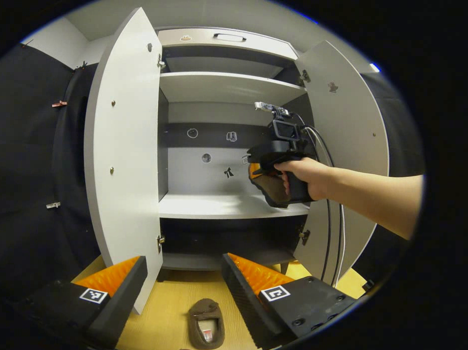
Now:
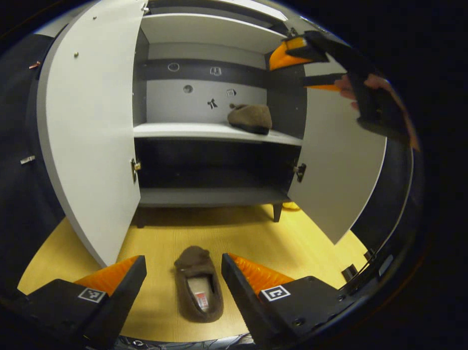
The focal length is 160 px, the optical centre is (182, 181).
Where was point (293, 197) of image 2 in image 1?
[298, 257]
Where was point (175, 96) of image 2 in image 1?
[194, 166]
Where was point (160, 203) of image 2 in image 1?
[179, 266]
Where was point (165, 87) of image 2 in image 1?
[185, 156]
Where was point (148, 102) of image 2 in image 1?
[169, 172]
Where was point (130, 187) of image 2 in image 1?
[156, 256]
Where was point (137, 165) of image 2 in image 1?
[162, 239]
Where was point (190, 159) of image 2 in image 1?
[207, 224]
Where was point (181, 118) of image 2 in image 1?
[200, 186]
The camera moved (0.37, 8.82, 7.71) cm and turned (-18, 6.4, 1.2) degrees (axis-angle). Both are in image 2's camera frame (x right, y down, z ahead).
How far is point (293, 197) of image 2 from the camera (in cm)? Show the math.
Match in image 1: (298, 257)
Lens distortion: too large to triangulate
Depth ≈ 39.8 cm
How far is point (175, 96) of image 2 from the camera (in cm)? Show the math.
Match in image 1: (194, 166)
Lens distortion: too large to triangulate
Depth ≈ 53.1 cm
